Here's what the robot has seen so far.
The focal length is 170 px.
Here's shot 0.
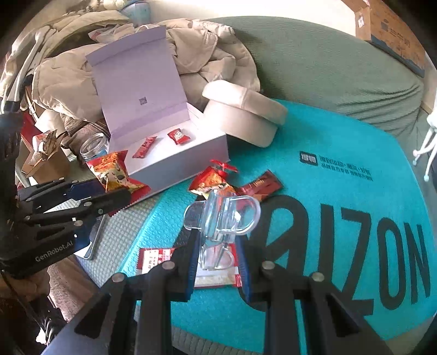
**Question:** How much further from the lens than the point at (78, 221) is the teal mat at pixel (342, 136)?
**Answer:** 253 mm.

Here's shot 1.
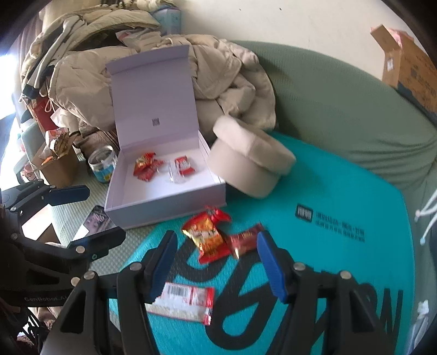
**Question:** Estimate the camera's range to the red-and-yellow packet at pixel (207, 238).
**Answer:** 255 mm.

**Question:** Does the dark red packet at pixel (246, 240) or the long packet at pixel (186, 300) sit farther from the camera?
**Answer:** The dark red packet.

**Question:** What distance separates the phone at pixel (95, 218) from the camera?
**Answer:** 289 mm.

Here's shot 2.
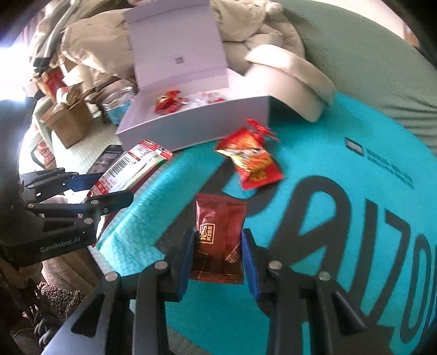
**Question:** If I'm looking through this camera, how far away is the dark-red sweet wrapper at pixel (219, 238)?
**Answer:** 115 mm.

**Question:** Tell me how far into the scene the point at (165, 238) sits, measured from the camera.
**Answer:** 159 mm.

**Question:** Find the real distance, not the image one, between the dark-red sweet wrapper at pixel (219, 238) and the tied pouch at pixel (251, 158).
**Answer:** 106 mm.

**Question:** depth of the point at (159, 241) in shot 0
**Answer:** 220 mm.

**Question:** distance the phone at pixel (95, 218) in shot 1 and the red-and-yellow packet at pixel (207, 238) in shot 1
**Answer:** 248 mm.

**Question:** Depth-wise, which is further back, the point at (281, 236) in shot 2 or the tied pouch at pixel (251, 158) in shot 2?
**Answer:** The tied pouch at pixel (251, 158) in shot 2.

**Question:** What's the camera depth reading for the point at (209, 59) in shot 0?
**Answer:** 413 mm.

